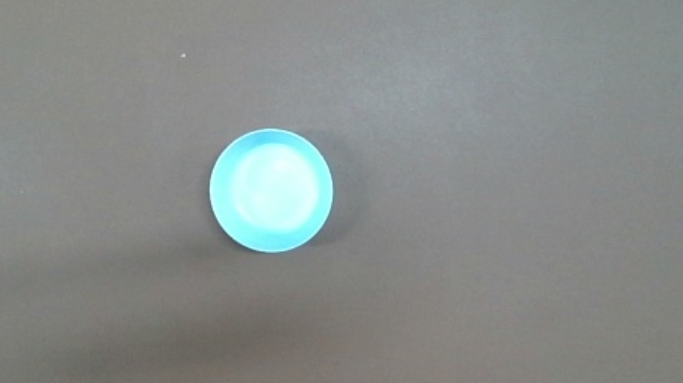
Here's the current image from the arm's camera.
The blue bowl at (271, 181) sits 60.5 cm from the camera.
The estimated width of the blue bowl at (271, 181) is 12.2 cm.
